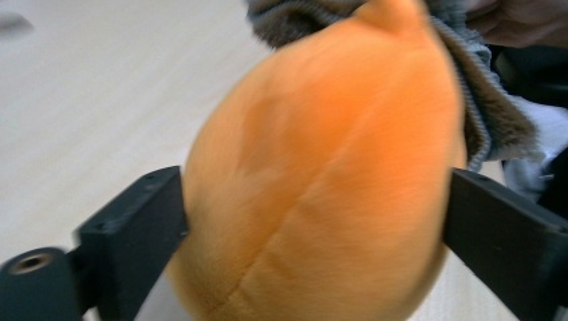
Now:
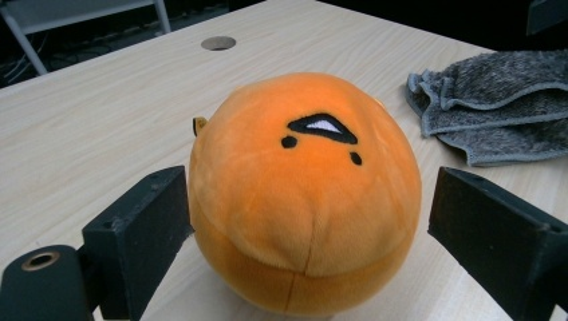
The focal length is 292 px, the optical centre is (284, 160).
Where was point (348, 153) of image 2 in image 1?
moved
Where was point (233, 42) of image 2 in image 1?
[27, 24]
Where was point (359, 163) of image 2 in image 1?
moved
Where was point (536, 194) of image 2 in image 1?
hidden
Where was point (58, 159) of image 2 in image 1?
out of view
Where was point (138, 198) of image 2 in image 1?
on the gripper
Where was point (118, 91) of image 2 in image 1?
out of view
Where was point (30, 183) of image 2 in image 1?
out of view
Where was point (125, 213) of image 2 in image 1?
on the gripper
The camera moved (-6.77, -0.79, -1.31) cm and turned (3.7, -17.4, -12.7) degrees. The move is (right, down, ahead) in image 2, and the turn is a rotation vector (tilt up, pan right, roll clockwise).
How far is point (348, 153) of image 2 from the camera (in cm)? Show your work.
In image 1: it moved, so can't triangulate
Depth by eye ≈ 10.8 cm
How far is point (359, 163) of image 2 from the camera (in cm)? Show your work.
In image 1: it moved, so can't triangulate
Depth by eye ≈ 10.7 cm
